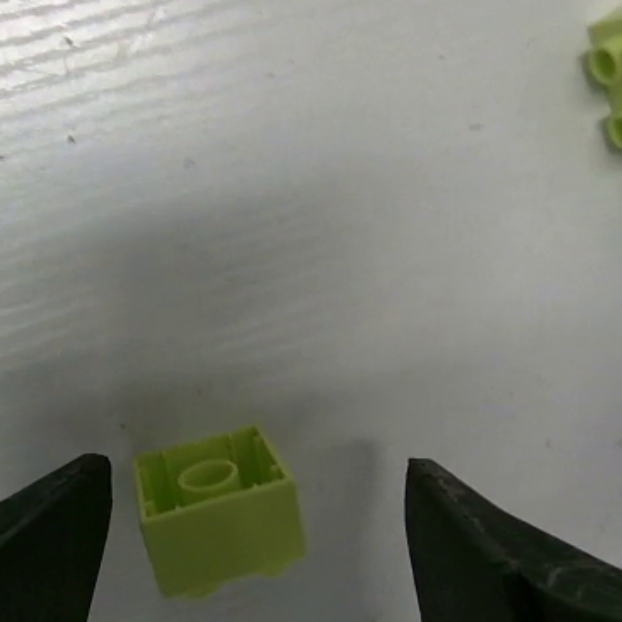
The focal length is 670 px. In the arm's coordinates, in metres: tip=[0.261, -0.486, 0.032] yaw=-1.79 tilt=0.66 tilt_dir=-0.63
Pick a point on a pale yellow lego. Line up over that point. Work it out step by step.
Pale yellow lego: at (222, 513)
Going straight down, the gripper lands at: (254, 471)
Error right in the picture ~ -0.011 m
Error up in the picture ~ -0.001 m
Picture right, in the arm's axes = (cos(yaw), sin(yaw)) = (cos(-1.79), sin(-1.79)) = (-0.217, -0.976)
Picture up, in the arm's axes = (-sin(yaw), cos(yaw)) = (0.976, -0.217)
Move = error right * picture right + error up * picture up = -0.011 * (-0.217, -0.976) + (-0.001) * (0.976, -0.217) = (0.001, 0.011) m
Goal = tip + move = (0.261, -0.486) + (0.001, 0.011) = (0.262, -0.475) m
Distance to move = sqrt(0.001**2 + 0.011**2) = 0.011 m
Lined up before the move (within 0.02 m)? 0.011 < 0.02, so yes
